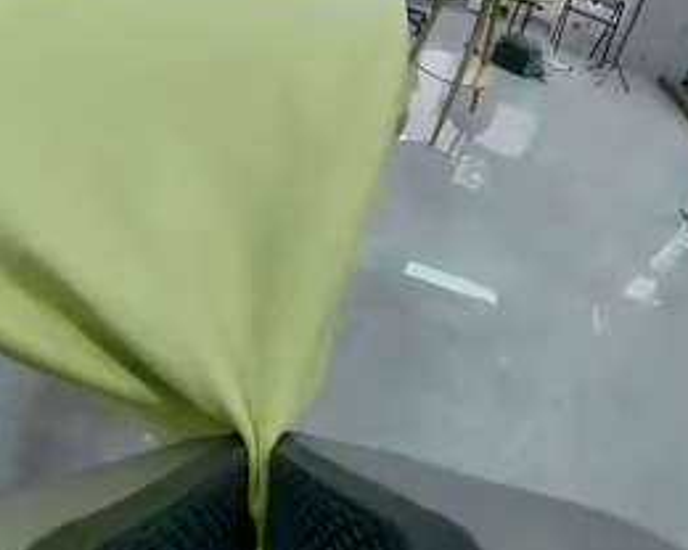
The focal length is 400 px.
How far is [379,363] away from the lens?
1571 millimetres

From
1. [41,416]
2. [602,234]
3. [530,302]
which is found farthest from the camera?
[602,234]

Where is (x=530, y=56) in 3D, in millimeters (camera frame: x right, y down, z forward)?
(1829, -1975, 3477)

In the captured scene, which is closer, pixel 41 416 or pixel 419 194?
pixel 41 416

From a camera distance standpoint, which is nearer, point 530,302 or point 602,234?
point 530,302

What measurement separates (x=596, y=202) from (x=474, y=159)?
2.847 feet

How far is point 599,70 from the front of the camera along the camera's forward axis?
4422mm

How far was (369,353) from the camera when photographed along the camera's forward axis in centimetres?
158.8

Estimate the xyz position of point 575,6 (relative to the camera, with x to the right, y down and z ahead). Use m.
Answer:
(3.051, -3.200, 4.313)

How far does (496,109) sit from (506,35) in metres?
1.114

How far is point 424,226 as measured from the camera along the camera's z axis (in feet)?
6.832

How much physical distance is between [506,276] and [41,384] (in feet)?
6.786

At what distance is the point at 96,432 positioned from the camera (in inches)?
46.89

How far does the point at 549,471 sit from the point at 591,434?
276mm

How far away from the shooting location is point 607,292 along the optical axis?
80.81 inches

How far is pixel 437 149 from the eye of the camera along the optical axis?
8.343 ft

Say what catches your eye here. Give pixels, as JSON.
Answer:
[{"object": "tablecloth", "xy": [96, 175]}]

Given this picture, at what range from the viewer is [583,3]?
14.362 ft
